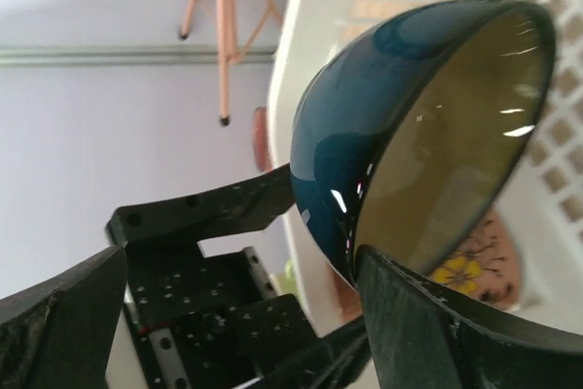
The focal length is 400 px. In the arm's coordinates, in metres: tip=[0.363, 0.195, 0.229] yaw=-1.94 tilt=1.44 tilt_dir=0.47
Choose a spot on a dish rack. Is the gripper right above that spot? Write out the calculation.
Dish rack: at (569, 199)
Where the gripper would land: right of the image
Error right in the image ≈ -0.046 m
Error up in the image ≈ 0.009 m
Image right, in the arm's axes = (cos(yaw), sin(yaw)) = (cos(-1.94), sin(-1.94)) = (-0.361, -0.933)
Image up, in the arm's axes = (-sin(yaw), cos(yaw)) = (0.933, -0.361)
Move = error right × image right + error up × image up = -0.046 × (-0.361, -0.933) + 0.009 × (0.933, -0.361) = (0.025, 0.040) m
Goal = tip + move = (0.363, 0.195) + (0.025, 0.040) = (0.388, 0.235) m
Distance to move = √(0.025² + 0.040²) = 0.047 m
Lined up (within 0.02 m)? 0.047 ≥ 0.02, so no
